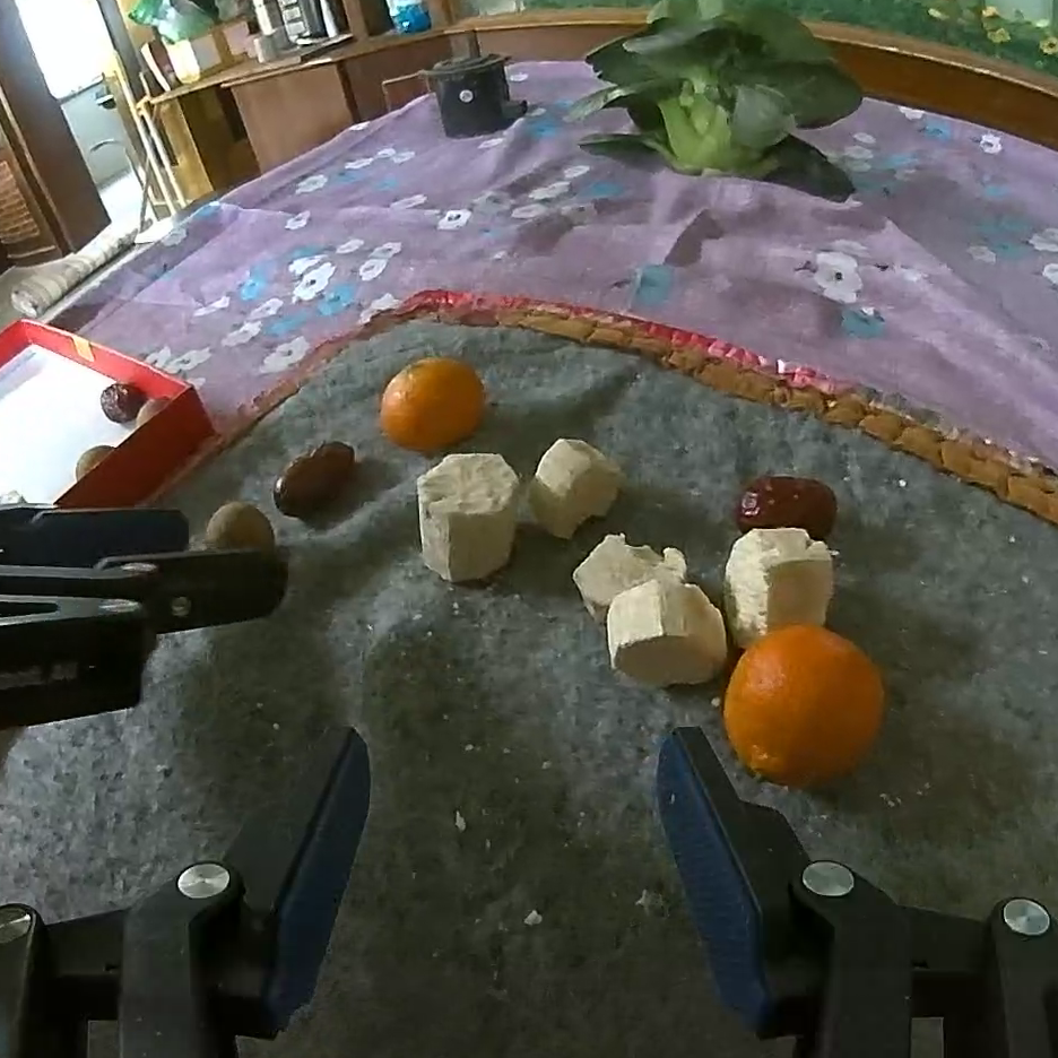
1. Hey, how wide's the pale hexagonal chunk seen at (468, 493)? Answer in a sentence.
For the pale hexagonal chunk seen at (468, 493), the width is 2.5cm.
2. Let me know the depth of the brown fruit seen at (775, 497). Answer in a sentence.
The brown fruit seen at (775, 497) appears at a camera distance of 17.3cm.
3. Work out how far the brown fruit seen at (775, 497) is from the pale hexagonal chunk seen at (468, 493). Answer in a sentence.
The actual distance between the brown fruit seen at (775, 497) and the pale hexagonal chunk seen at (468, 493) is close to 8.1cm.
